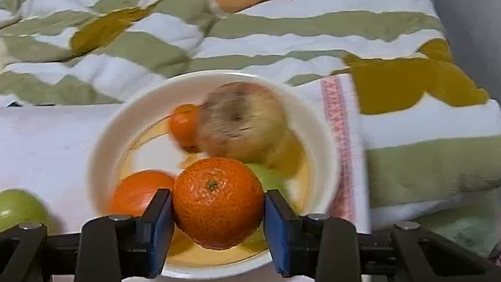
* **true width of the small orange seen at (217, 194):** 29 mm
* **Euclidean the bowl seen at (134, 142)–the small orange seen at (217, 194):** 251 mm
